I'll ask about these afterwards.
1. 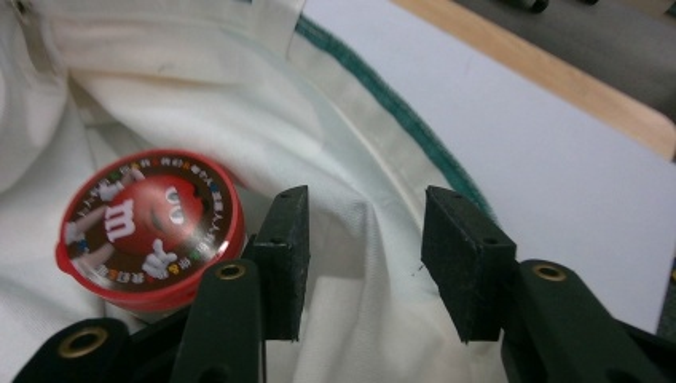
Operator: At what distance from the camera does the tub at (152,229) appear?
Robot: 126 millimetres
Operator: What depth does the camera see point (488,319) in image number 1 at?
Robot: 74 millimetres
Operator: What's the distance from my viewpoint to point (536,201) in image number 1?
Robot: 249 millimetres
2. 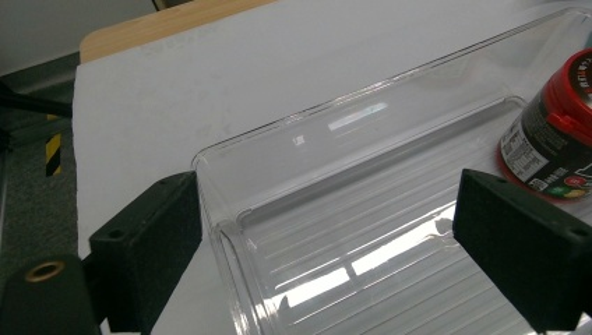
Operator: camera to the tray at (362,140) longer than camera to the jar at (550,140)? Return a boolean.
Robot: true
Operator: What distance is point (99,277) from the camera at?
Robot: 65 millimetres
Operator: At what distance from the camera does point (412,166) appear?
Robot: 226 millimetres
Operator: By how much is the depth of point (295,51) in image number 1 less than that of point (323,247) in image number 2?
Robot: 32 millimetres
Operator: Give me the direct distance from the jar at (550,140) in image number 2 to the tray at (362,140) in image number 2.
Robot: 117 millimetres
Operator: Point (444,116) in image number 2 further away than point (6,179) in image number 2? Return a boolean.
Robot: false
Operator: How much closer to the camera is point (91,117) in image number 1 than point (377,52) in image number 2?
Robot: 80 millimetres
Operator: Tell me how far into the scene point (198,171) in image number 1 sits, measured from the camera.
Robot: 143 millimetres
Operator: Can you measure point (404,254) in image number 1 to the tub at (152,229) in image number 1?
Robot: 116 millimetres
